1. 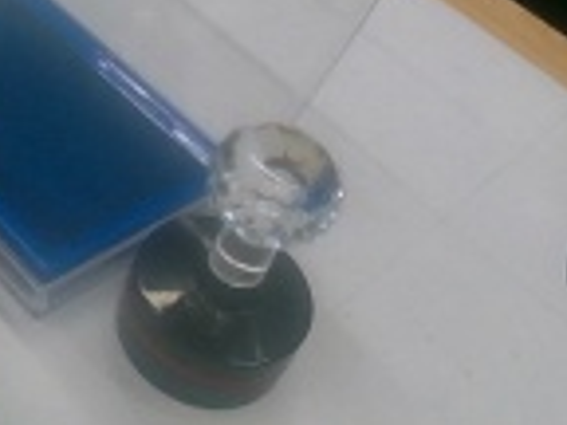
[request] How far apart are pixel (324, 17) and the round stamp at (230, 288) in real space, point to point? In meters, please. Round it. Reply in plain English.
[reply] Somewhere around 0.10 m.
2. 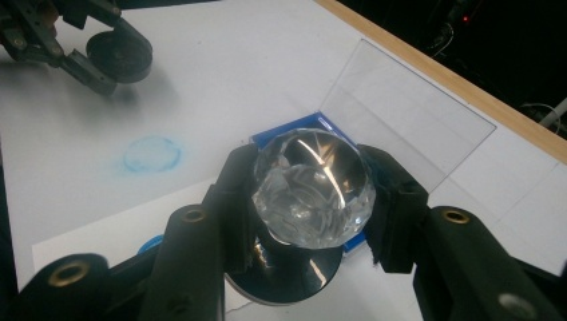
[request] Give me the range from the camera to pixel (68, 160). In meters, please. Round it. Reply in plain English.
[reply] About 0.25 m from the camera.
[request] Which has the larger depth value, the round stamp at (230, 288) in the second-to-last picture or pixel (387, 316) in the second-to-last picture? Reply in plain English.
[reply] That's pixel (387, 316) in the second-to-last picture.
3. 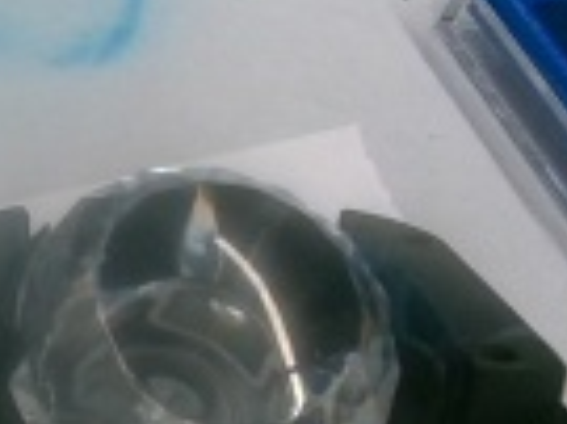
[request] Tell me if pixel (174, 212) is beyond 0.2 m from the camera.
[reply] no
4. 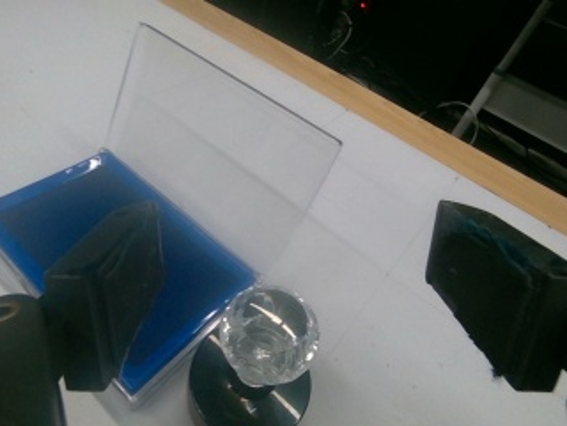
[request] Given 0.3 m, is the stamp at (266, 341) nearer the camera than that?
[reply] yes
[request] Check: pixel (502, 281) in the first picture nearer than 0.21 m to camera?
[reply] no
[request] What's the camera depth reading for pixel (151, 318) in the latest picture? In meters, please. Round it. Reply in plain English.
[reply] Approximately 0.18 m.
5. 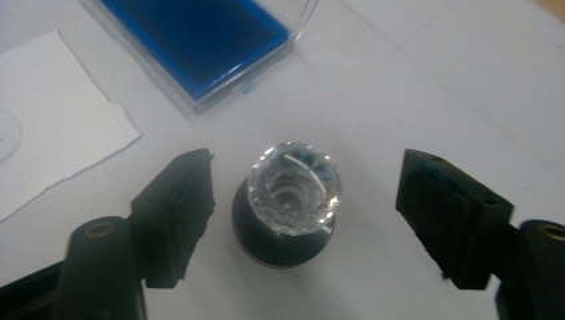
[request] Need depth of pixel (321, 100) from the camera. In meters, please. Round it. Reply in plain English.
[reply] That's 0.20 m.
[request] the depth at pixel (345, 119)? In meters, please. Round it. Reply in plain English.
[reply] 0.20 m from the camera.
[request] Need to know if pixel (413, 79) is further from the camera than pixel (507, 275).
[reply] yes
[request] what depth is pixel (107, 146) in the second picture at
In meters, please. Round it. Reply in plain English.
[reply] Estimated at 0.26 m.
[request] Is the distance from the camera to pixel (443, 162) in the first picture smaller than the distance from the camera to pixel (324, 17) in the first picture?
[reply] no
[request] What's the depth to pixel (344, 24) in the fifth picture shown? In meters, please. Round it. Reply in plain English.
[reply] Roughly 0.24 m.
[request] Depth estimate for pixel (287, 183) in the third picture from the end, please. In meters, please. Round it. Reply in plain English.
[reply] I'd estimate 0.17 m.
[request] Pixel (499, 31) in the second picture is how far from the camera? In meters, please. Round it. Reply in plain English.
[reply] The camera is 1.55 m from pixel (499, 31) in the second picture.
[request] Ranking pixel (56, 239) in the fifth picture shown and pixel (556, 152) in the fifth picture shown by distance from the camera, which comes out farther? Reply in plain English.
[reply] Farther: pixel (556, 152) in the fifth picture shown
